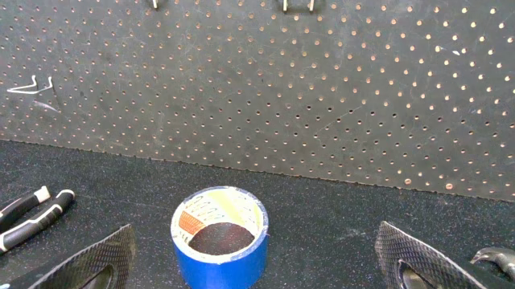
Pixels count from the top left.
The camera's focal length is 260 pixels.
Prompt: What's the along-axis gap between the gripper tips and the pliers near x=14, y=235?
(a) 3.5 inches
(b) 6.7 inches
Response: a

Prompt: Compute the lateral displacement of the tape roll near x=217, y=205 from the center of the fingertips.
(a) 2.0 inches right
(b) 2.0 inches left
Response: b

Prompt: Along the approach direction, how far is the tape roll near x=217, y=205 past the fingertips?
(a) 4.8 inches
(b) 2.5 inches
(c) 1.3 inches
(d) 0.6 inches
Response: a

Prompt: Are you pointing at the pegboard near x=355, y=91 closely enough that the miss is under 1.9 inches?
(a) Yes
(b) No
Response: b

Prompt: Which way, and how far, should the hand shift sideways to be centered on the pliers near x=14, y=235?
(a) 10.0 inches left
(b) 10.0 inches right
Response: a

Prompt: What's the approach-axis offset to the pegboard near x=355, y=91 from the fingertips?
(a) 9.2 inches
(b) 18.7 inches
(c) 4.5 inches
(d) 2.2 inches
Response: a

